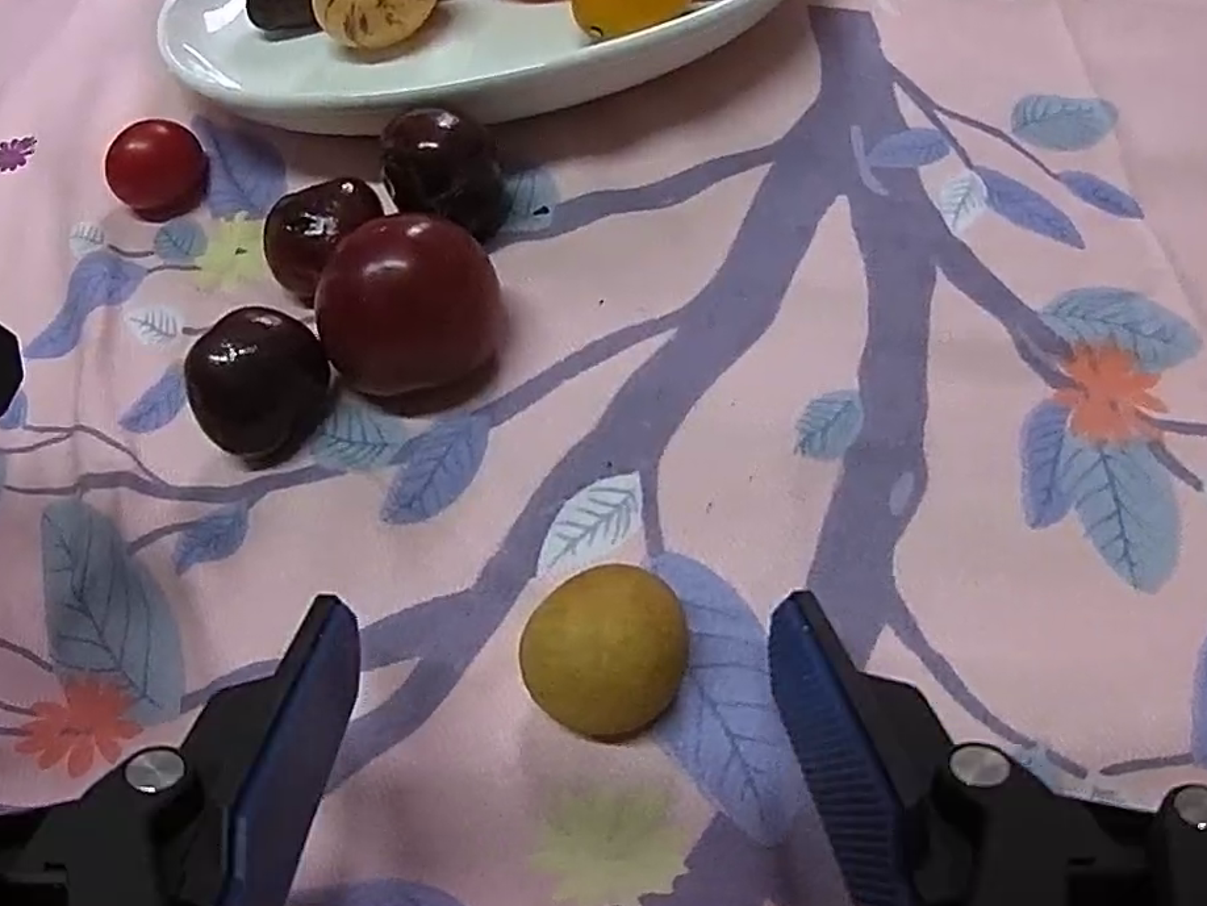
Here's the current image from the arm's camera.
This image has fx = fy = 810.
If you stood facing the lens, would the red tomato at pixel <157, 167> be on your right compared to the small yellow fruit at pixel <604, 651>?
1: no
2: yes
2: yes
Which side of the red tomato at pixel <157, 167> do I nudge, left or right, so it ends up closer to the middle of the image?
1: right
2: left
2: left
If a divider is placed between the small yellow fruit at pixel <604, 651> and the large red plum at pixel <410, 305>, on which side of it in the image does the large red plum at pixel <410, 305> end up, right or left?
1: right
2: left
2: left
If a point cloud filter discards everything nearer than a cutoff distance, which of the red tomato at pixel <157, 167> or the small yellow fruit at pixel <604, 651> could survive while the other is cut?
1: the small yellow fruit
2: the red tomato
2: the red tomato
